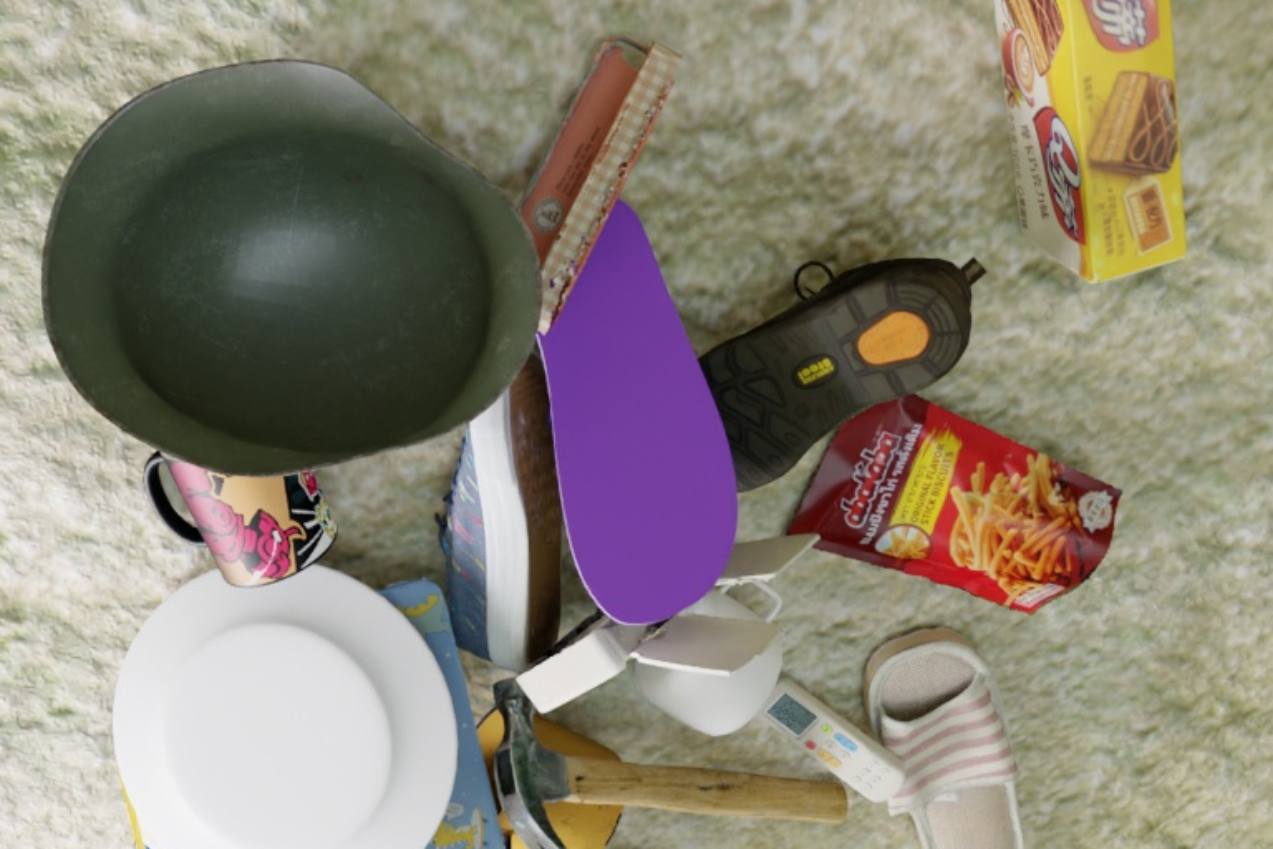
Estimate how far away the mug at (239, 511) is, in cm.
98.4
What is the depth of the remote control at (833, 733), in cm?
114.5
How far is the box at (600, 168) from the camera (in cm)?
90.1
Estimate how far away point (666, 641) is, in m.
0.958
